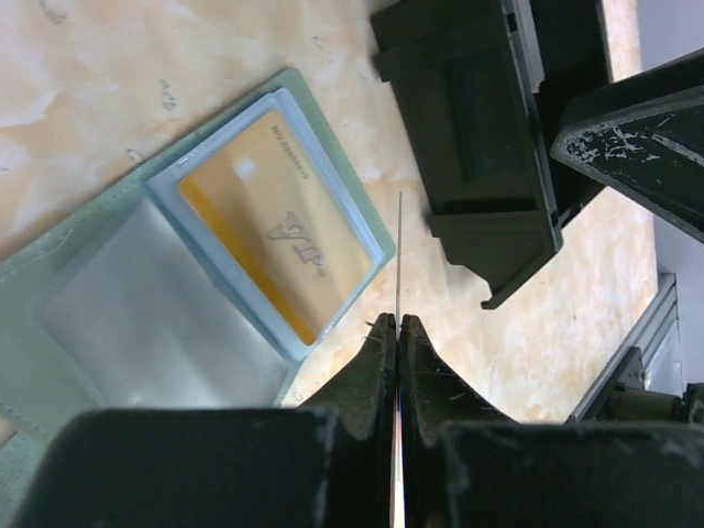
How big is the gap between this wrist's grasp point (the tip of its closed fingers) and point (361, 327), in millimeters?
98

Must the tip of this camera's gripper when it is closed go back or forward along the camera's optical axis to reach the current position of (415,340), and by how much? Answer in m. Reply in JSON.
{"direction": "back", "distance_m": 0.032}

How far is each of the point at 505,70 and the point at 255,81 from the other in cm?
10.5

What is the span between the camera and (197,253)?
0.179m

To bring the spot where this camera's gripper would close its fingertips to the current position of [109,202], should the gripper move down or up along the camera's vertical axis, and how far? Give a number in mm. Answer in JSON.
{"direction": "up", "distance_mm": 39}

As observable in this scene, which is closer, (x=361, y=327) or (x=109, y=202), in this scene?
(x=109, y=202)

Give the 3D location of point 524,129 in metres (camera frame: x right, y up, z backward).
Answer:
(0.077, 0.060, -0.204)

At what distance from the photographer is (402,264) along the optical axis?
265 millimetres

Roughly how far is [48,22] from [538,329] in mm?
359

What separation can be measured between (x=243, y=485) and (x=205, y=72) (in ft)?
0.609

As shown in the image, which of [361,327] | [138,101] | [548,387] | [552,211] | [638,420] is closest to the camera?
[138,101]

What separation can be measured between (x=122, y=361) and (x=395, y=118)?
6.93 inches

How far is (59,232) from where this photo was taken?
154 mm

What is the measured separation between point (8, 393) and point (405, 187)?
0.193 meters

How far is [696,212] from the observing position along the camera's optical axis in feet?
0.546

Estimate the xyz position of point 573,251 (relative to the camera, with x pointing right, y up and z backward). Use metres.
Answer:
(0.208, 0.012, -0.427)

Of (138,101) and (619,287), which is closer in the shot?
(138,101)

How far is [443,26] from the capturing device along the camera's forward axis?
213mm

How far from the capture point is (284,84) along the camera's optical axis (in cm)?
20.5

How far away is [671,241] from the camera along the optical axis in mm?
671

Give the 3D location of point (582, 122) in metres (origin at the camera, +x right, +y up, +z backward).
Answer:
(0.088, 0.054, -0.173)

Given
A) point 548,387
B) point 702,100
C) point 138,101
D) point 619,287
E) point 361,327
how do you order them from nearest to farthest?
1. point 702,100
2. point 138,101
3. point 361,327
4. point 548,387
5. point 619,287

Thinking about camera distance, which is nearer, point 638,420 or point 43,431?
point 43,431

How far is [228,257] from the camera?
18.3 cm

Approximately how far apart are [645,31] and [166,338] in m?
0.688

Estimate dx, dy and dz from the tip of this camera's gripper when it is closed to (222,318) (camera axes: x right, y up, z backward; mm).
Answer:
(-65, -2, -42)

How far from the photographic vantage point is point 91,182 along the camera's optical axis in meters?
0.163
